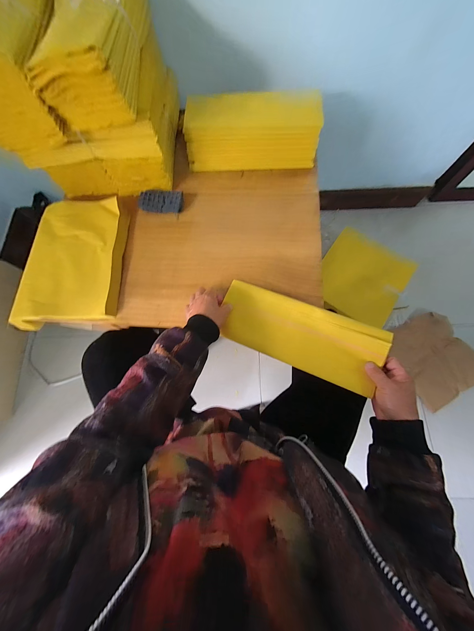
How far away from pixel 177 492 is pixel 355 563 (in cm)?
14.1

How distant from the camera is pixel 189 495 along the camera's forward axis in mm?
184

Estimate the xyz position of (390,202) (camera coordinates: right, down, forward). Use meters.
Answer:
(0.698, -0.514, 1.009)

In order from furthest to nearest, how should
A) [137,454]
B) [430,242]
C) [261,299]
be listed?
[430,242], [261,299], [137,454]

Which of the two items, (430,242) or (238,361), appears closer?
(238,361)

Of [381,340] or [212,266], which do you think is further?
[212,266]

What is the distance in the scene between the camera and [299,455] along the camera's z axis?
0.804ft

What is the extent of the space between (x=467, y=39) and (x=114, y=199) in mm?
954

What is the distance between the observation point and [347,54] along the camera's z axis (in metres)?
0.640

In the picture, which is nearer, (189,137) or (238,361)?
(189,137)

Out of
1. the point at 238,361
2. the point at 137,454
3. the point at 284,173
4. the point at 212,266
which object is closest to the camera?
the point at 137,454

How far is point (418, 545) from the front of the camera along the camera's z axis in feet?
0.896

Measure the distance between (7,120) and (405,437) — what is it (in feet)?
2.816

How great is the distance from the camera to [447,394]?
82.1 cm

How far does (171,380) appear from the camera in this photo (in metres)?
0.313

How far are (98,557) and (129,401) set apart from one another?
14.4 centimetres

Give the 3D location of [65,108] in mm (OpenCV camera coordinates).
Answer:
(-308, -371, 396)

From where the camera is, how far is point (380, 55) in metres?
0.619

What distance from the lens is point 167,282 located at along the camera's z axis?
507 mm

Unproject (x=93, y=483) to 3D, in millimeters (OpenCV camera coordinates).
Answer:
(-127, 148, 196)

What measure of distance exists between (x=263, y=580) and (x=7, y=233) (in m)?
1.407

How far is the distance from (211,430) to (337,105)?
1.029 meters

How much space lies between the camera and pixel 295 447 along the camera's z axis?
0.260 m
